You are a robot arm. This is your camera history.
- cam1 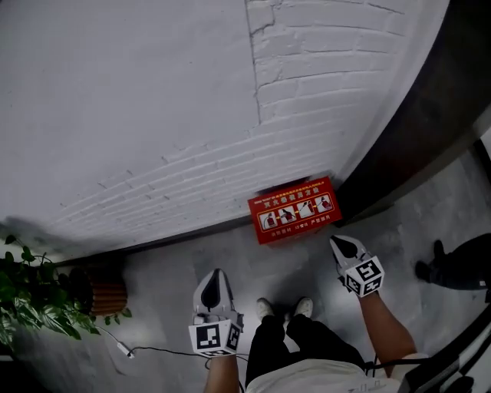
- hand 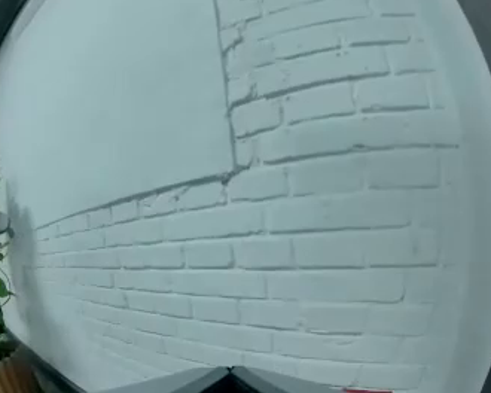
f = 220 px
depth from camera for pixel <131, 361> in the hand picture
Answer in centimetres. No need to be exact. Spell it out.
Fifty-four centimetres

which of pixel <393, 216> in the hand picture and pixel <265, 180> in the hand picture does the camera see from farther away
Pixel <265, 180> in the hand picture

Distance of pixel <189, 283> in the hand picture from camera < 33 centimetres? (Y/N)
N

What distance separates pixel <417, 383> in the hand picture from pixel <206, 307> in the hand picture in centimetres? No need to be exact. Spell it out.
Forty-six centimetres

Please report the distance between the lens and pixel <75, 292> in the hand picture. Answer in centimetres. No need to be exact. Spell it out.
Sixty-seven centimetres

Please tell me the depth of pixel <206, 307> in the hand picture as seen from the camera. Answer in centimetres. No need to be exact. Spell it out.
Forty-four centimetres

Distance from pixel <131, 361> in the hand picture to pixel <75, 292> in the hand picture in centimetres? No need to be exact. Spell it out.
Thirty-six centimetres

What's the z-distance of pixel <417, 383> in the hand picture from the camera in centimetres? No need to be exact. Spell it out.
Twenty-seven centimetres

